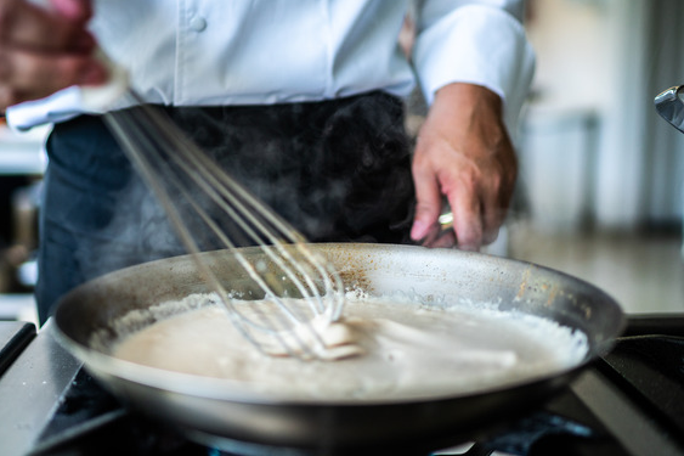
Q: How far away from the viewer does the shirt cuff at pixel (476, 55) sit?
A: Somewhere near 80.4 cm.
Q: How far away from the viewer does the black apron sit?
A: Somewhere near 78.8 cm.
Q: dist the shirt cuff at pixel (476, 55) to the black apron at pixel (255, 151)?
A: Roughly 17.7 cm.
